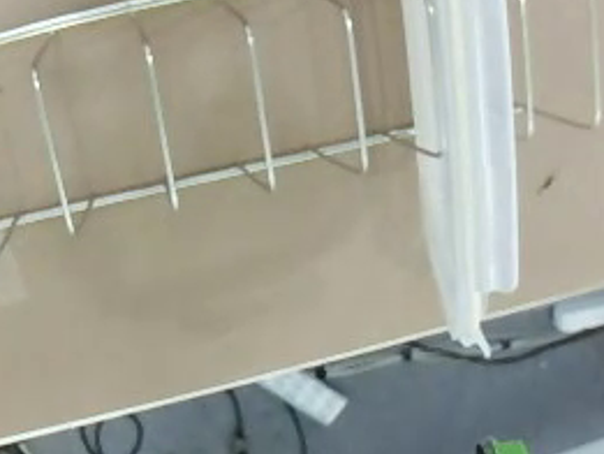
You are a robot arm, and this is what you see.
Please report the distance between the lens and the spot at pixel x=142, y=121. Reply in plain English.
In camera coordinates, the spot at pixel x=142, y=121 has a depth of 16.2 inches.
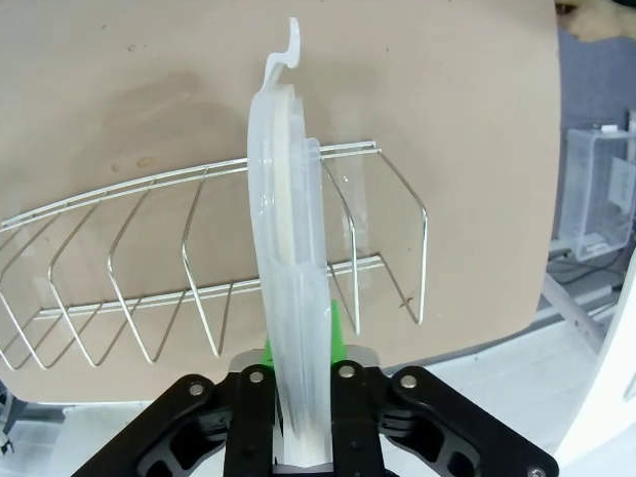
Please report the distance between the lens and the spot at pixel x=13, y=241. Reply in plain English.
In camera coordinates, the spot at pixel x=13, y=241 has a depth of 9.6 inches.
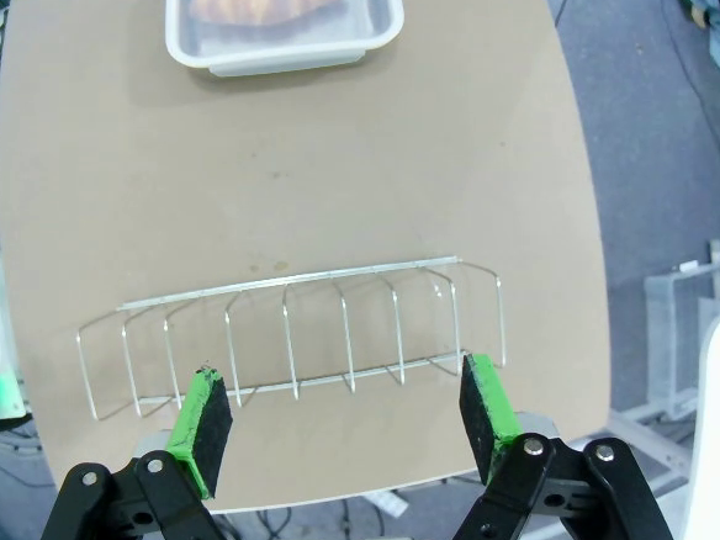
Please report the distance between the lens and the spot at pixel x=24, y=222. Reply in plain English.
In camera coordinates, the spot at pixel x=24, y=222 has a depth of 14.3 inches.
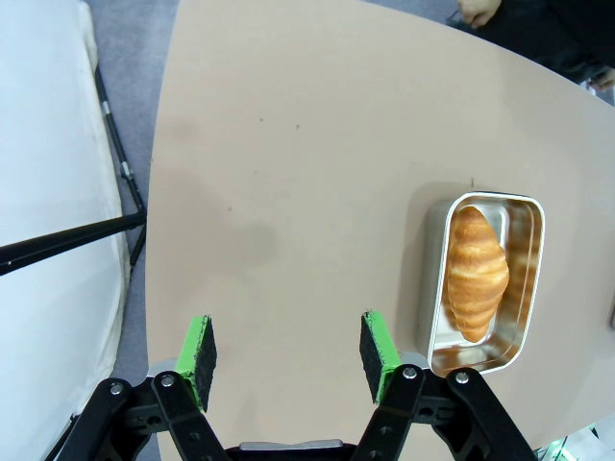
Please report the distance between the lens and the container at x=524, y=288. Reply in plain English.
In camera coordinates, the container at x=524, y=288 has a depth of 12.7 inches.
